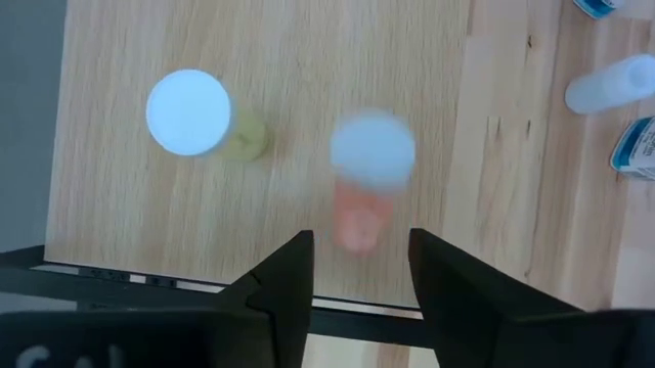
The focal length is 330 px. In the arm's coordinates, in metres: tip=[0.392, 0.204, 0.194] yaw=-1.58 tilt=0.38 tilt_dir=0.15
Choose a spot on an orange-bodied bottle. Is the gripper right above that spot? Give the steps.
Orange-bodied bottle: at (361, 194)
Where the gripper would land: (358, 229)
Offset right in the picture ≈ 0.001 m
Offset up in the picture ≈ 0.017 m
Picture right, in the arm's axes = (cos(yaw), sin(yaw)) = (cos(-1.58), sin(-1.58)) = (-0.009, -1.000)
Picture up, in the arm's axes = (-sin(yaw), cos(yaw)) = (1.000, -0.009)
Move = offset right · picture right + offset up · picture up = 0.001 · (-0.009, -1.000) + 0.017 · (1.000, -0.009) = (0.017, -0.001) m
Goal = tip + move = (0.392, 0.204) + (0.017, -0.001) = (0.409, 0.203) m
Length of the move = √(0.017² + (-0.001)²) = 0.017 m
Lined up (within 0.02 m)? 0.017 < 0.02, so yes
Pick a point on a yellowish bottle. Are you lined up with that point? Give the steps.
Yellowish bottle: at (205, 118)
Where the gripper would land: (358, 229)
Offset right in the picture ≈ -0.047 m
Offset up in the picture ≈ 0.040 m
Picture right, in the arm's axes = (cos(yaw), sin(yaw)) = (cos(-1.58), sin(-1.58)) = (-0.009, -1.000)
Picture up, in the arm's axes = (-sin(yaw), cos(yaw)) = (1.000, -0.009)
Move = offset right · picture right + offset up · picture up = -0.047 · (-0.009, -1.000) + 0.040 · (1.000, -0.009) = (0.040, 0.047) m
Goal = tip + move = (0.392, 0.204) + (0.040, 0.047) = (0.432, 0.251) m
Length of the move = √(0.040² + 0.047²) = 0.062 m
Lined up (within 0.02 m)? 0.062 ≥ 0.02, so no
